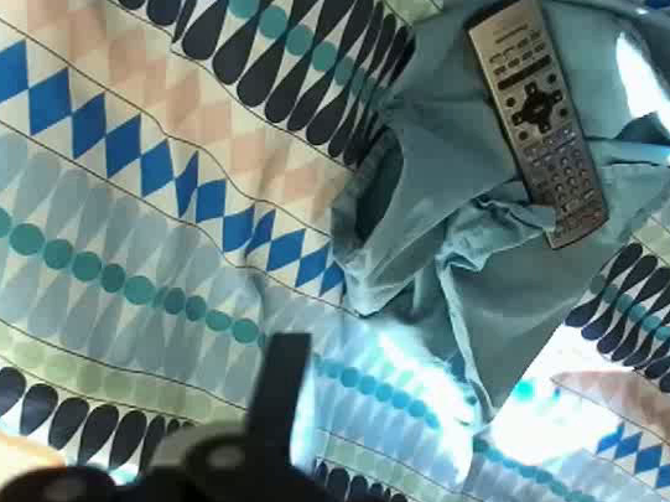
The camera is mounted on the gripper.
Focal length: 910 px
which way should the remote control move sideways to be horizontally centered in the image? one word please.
left
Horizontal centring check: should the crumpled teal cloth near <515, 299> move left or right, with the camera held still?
left
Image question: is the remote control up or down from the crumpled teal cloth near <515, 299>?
up
